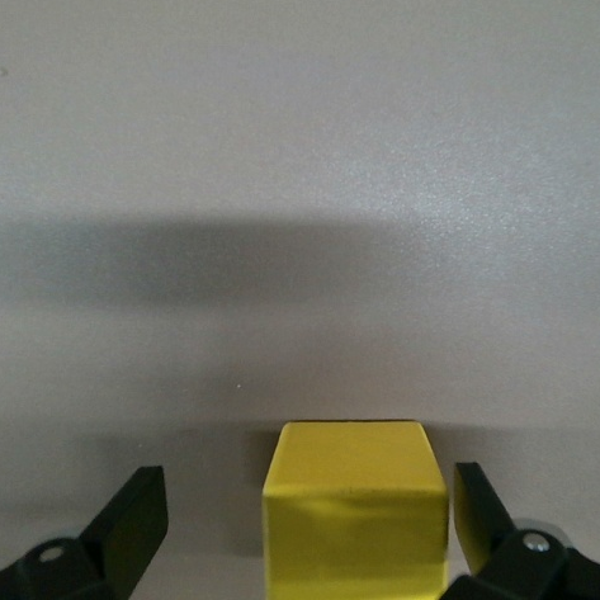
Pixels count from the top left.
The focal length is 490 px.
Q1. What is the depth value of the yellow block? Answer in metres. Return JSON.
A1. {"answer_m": 0.134}

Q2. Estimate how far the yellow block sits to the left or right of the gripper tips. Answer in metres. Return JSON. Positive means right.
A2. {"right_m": 0.014}

